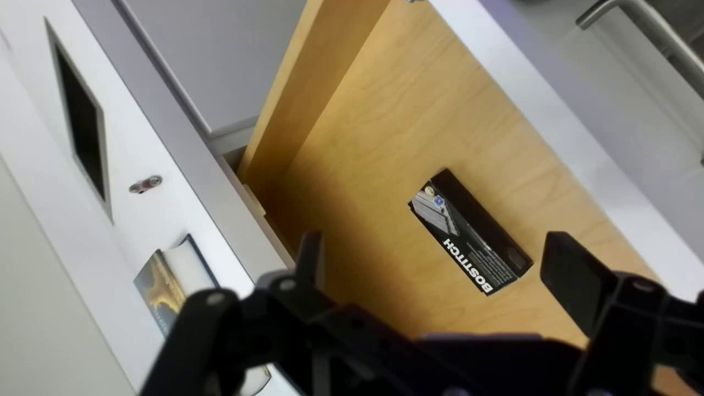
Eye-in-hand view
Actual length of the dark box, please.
Roughly 4.4 inches
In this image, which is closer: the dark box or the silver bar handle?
The silver bar handle
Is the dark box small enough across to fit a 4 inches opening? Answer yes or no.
Yes
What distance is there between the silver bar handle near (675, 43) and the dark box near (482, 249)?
Roughly 7.6 inches
